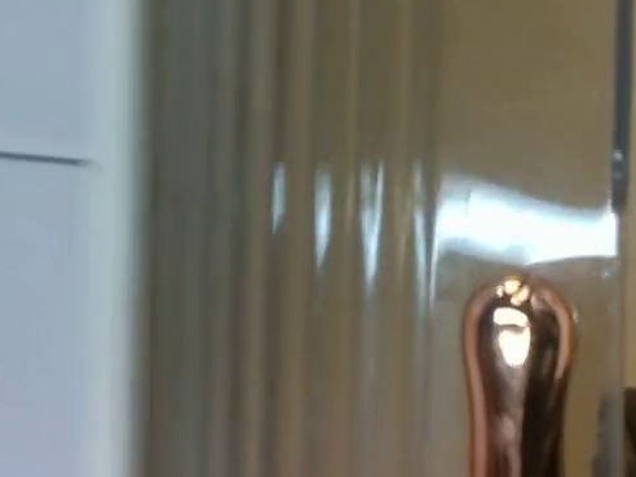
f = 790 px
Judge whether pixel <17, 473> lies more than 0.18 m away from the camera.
Yes.
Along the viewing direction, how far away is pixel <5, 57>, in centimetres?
35.3 cm.
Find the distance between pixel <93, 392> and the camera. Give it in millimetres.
423 mm.
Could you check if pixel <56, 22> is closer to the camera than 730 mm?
Yes.
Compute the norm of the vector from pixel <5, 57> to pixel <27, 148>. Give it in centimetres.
4.1 cm.
